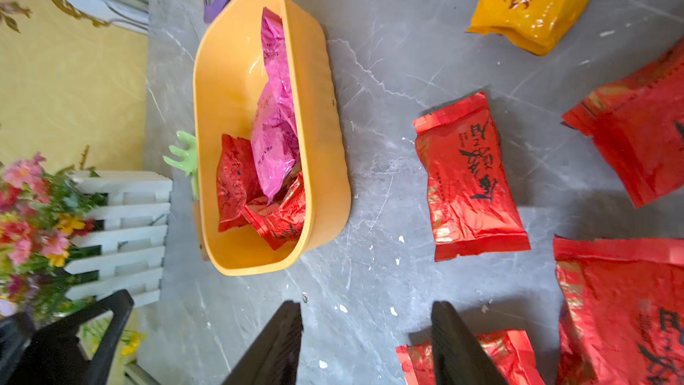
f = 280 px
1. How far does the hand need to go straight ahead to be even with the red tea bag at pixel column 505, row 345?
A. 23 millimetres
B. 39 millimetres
B
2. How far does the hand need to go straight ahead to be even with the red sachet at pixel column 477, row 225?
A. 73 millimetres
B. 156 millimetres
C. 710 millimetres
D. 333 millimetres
A
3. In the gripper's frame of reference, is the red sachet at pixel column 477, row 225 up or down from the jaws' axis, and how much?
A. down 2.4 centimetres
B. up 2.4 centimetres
A
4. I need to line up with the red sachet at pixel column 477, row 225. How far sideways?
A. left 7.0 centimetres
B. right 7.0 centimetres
B
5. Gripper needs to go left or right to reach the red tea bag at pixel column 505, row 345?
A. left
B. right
B
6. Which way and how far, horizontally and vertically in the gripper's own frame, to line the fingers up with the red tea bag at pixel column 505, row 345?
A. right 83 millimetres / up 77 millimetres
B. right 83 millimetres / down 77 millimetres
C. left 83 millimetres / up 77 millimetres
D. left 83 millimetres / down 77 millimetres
B
